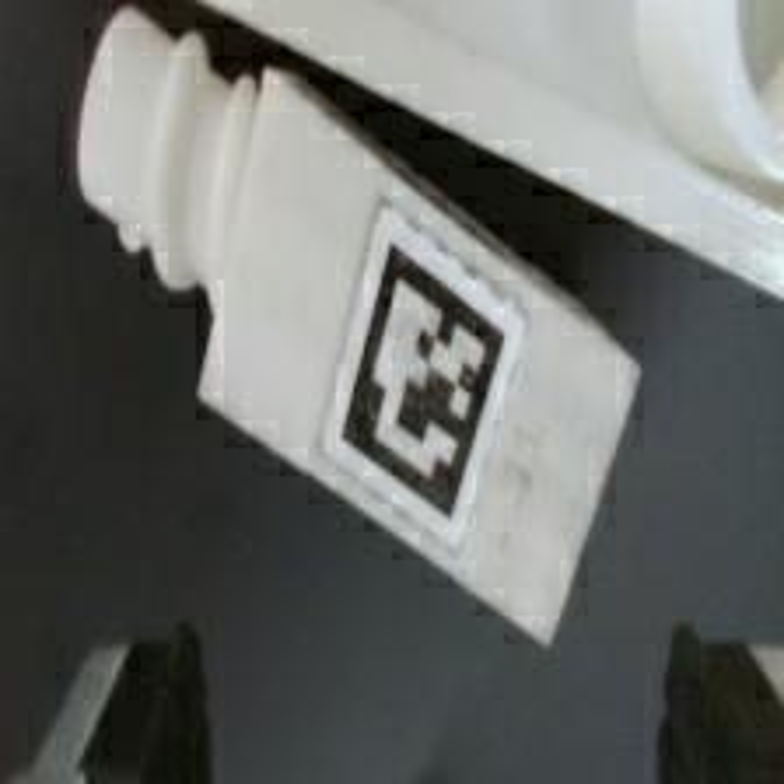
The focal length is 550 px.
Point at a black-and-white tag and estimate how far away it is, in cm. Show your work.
Location: (432, 351)
Opposite edges: (348, 354), (502, 402)
Span in pixels = sqrt((502 - 348)^2 + (402 - 354)^2) = 161 px
Real span ≈ 2.5 cm
Distance from the camera = focal length * real span / span in pixels = 550 * 2.5 / 161 = 8.5 cm
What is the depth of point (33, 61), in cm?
10.7
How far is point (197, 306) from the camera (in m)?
0.115
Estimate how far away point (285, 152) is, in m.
0.083
